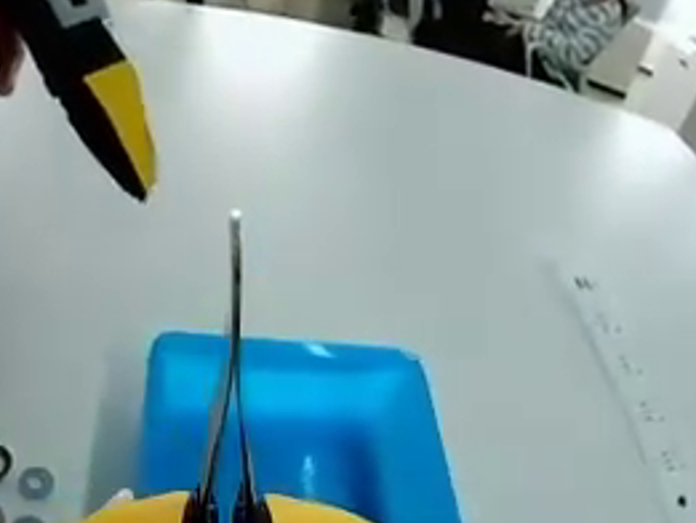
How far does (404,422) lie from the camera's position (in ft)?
0.828

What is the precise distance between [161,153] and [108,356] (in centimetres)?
19.6

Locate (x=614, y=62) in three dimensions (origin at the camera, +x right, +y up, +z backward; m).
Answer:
(2.039, 1.411, -3.675)

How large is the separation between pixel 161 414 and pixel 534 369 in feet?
0.786

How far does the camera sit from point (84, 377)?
25.1cm

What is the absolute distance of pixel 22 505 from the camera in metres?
0.193

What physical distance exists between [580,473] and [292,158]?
1.055 feet

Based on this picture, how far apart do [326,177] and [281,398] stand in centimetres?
23.3

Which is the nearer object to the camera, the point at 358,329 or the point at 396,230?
the point at 358,329

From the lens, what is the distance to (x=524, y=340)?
14.87 inches

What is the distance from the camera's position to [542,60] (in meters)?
1.996

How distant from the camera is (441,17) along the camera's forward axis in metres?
2.284

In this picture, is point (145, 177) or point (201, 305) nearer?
point (145, 177)

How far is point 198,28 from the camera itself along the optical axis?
0.628 meters

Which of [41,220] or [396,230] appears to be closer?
[41,220]

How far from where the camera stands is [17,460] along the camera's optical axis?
0.678 ft

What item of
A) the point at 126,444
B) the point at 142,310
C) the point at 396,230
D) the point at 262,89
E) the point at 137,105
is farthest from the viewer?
the point at 262,89

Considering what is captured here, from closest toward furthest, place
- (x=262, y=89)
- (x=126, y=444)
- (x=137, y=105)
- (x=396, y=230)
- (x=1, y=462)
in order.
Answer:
(x=137, y=105)
(x=1, y=462)
(x=126, y=444)
(x=396, y=230)
(x=262, y=89)

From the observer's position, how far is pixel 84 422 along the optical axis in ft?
0.768

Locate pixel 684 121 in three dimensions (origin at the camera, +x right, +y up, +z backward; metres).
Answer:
(1.865, 0.716, -2.610)

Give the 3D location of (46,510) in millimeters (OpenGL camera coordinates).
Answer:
(-122, -108, -196)

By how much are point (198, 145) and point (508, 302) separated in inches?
10.52

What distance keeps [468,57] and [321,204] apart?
200.5 centimetres
